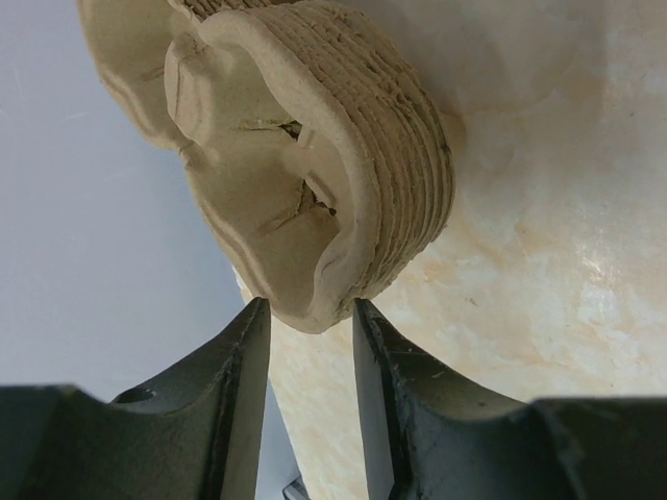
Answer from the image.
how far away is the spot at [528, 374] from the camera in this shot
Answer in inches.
8.0 inches
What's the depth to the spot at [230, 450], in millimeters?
72 millimeters
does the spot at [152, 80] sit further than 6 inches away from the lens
yes
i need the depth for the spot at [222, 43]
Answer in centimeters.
15.2 centimeters
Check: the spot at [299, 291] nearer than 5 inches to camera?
no
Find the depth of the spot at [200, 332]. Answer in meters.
0.455 meters
